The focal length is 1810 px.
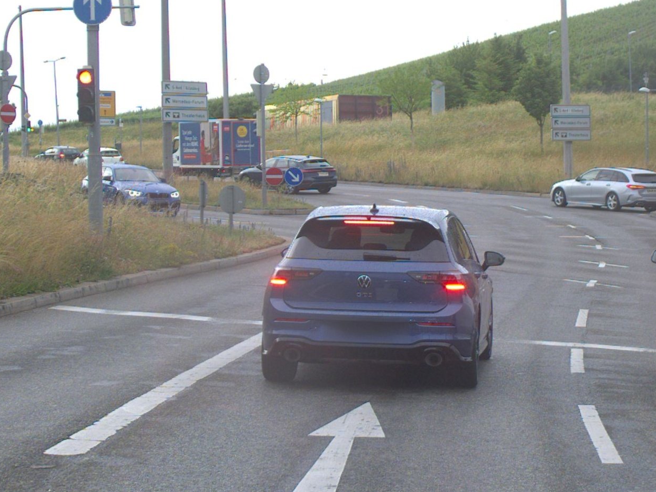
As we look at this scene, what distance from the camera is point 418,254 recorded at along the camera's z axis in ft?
46.3

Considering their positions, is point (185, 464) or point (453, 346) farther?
point (453, 346)

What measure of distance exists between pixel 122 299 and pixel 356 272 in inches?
395

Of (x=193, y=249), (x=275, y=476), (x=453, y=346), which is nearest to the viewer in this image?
(x=275, y=476)

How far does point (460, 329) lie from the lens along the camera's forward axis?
45.9 feet

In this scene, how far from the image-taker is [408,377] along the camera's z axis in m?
14.9

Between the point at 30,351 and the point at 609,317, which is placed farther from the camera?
the point at 609,317

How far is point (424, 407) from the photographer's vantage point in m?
13.4

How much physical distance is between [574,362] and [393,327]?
386 centimetres

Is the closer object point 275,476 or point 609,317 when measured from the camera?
point 275,476

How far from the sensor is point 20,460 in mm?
10316

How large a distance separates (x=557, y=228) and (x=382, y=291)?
1331 inches

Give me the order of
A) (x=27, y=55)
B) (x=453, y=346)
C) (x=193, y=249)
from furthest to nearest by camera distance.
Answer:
1. (x=27, y=55)
2. (x=193, y=249)
3. (x=453, y=346)

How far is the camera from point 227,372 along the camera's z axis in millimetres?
15429

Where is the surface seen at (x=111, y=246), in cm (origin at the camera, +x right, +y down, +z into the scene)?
(-308, 1, 2575)

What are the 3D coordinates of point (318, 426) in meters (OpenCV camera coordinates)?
(-0.07, 1.21, 12.19)

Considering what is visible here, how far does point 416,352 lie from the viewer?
1391cm

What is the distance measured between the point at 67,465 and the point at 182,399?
337cm

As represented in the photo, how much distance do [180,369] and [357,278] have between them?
227cm

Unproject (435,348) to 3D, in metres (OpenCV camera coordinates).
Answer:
(0.84, 0.79, 14.06)

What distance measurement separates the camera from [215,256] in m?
31.4

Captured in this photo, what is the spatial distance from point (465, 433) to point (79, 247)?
512 inches

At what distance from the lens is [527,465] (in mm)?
10664
